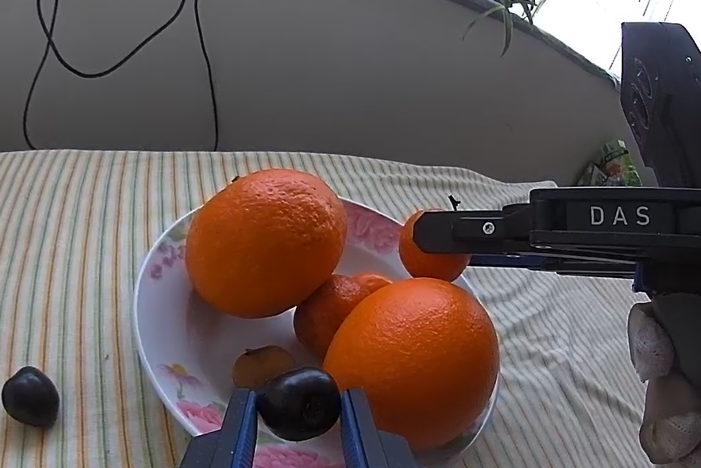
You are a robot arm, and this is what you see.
Question: Turned upside down by a half turn, would the image show the dark plum in its right half?
Answer: yes

Question: Suppose the image were accidentally flipped top-to-bottom. On which side of centre would the dark plum then be, left or right?
Answer: left

Question: Suppose the flowered bowl located at 164,343 and a cup placed at the exact middle of the image trade positions. Which way does the cup travel, right or left?
Answer: left

Question: Starting at the middle of the photo, does the path to the flowered bowl located at 164,343 head away from or towards the left border?
Answer: towards

Question: If detections are sorted by top-left-origin y in descending order, which comes first, the large orange located at 264,241 or the small brownish fruit located at 262,366?
Answer: the small brownish fruit

